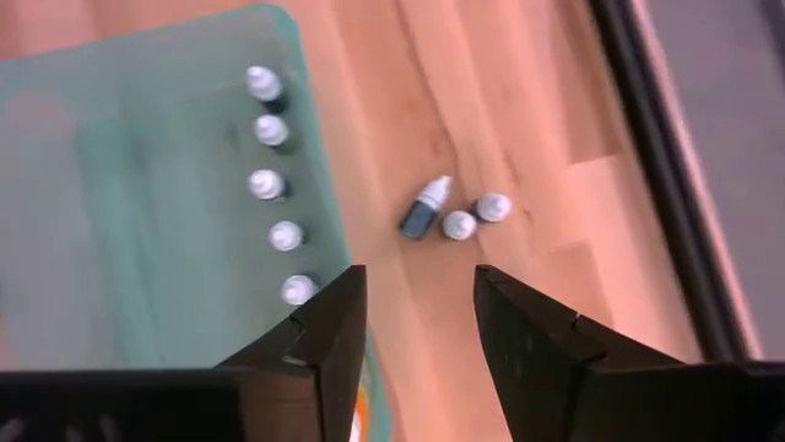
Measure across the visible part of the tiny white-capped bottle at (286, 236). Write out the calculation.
Real size ≈ 2.0 cm
Edge pixels: (269, 236), (303, 236)
Size in pixels = 303 − 269 = 34 px
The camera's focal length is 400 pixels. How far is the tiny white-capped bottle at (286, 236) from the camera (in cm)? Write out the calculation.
Distance from the camera = focal length × real size ÷ size in pixels = 400 × 2.0 ÷ 34 = 23.5 cm
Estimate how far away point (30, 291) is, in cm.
27.0
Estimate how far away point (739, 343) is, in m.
0.27
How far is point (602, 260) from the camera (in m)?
0.28
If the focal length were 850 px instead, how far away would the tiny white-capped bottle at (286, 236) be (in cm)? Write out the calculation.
Distance from the camera = focal length × real size ÷ size in pixels = 850 × 2.0 ÷ 34 = 50.0 cm
